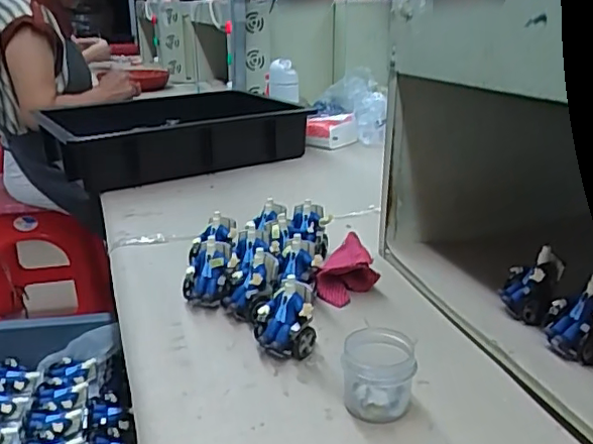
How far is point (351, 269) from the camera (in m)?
0.576
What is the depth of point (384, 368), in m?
0.399
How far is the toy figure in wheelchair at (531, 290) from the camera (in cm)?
51.6
